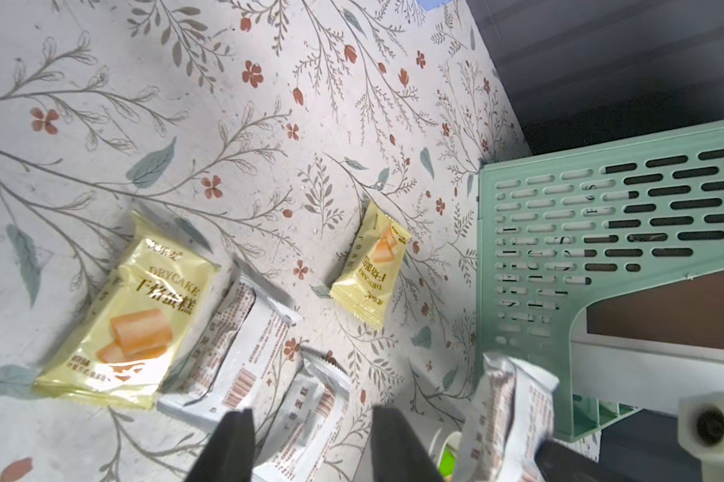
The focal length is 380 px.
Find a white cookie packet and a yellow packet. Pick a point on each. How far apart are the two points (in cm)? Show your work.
White cookie packet: at (497, 480), depth ≈ 18.7 cm
Yellow packet: at (110, 362), depth ≈ 17.1 cm
Offset in the image plane ≈ 19.2 cm
Depth offset = 18.7 - 17.1 = 1.6 cm
Straight-line distance = √(offset in the image plane² + depth offset²) = √(19.2² + 1.6²) = 19.3 cm
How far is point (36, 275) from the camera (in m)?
0.170
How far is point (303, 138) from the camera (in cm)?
28.0
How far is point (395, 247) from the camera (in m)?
0.307
